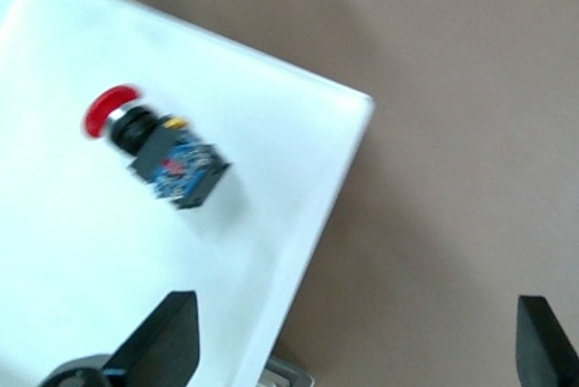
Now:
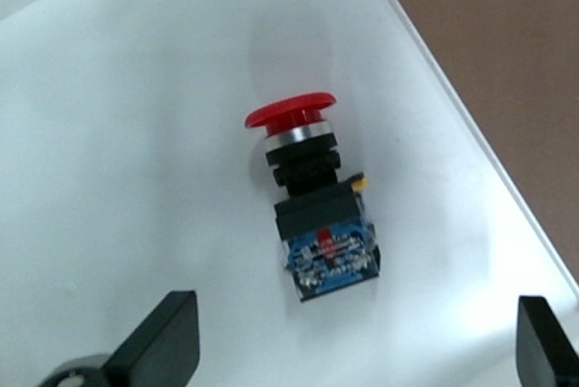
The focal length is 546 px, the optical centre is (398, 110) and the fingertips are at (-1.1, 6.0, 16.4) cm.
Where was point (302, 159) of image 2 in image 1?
[125, 129]
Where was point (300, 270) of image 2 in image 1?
[168, 193]
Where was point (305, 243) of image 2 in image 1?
[160, 174]
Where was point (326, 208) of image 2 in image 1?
[156, 146]
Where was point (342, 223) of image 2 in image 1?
[172, 148]
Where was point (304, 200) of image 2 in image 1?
[143, 151]
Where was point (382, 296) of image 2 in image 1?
[244, 180]
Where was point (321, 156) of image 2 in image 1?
[136, 120]
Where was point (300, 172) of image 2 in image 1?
[128, 137]
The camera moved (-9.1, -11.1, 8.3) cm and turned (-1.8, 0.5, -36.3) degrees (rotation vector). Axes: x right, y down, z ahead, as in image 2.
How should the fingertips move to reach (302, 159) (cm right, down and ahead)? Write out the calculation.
Same point in image 1: (125, 129)
Lens distortion: small
Corrected for the turn = (125, 129) rotated by (1.8, -0.5, 36.3) degrees = (166, -55)
Disparity in y = -55 − 159 = -214 px
Pixels from centre = -55 − 110 = -165 px
Depth = (focal length × move down − pixels from centre × move ahead) ÷ disparity = (546 × (-11.1) − (-165) × 8.3) ÷ (-214) = (-6060.6 − (-1369.5)) ÷ (-214) = -4691.1 ÷ (-214) = 21.9 cm
Right of the camera = (x − centre x) × depth ÷ focal length = (302 − 398) × 21.9 ÷ 546 = -3.9 cm
Down from the camera = (y − centre y) × depth ÷ focal length = (159 − 110) × 21.9 ÷ 546 = 2.0 cm
Offset = (right, down, depth) − fingertips = (-3.9, 2.0, 21.9) − (-1.1, 6.0, 16.4) = (-2.8, -4.0, 5.5) cm
Between the fingers? no
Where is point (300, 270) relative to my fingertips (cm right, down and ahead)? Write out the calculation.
Same point in image 1: (168, 193)
Lens distortion: small
Corrected for the turn = (168, 193) rotated by (1.8, -0.5, 36.3) degrees = (163, 23)
Disparity in y = 23 − 270 = -247 px
Pixels from centre = 23 − 110 = -87 px
Depth = (focal length × move down − pixels from centre × move ahead) ÷ disparity = (546 × (-11.1) − (-87) × 8.3) ÷ (-247) = (-6060.6 − (-722.1)) ÷ (-247) = -5338.5 ÷ (-247) = 21.6 cm
Right of the camera = (x − centre x) × depth ÷ focal length = (300 − 398) × 21.6 ÷ 546 = -3.9 cm
Down from the camera = (y − centre y) × depth ÷ focal length = (270 − 110) × 21.6 ÷ 546 = 6.3 cm
Offset = (right, down, depth) − fingertips = (-3.9, 6.3, 21.6) − (-1.1, 6.0, 16.4) = (-2.8, 0.3, 5.2) cm
Between the fingers? no
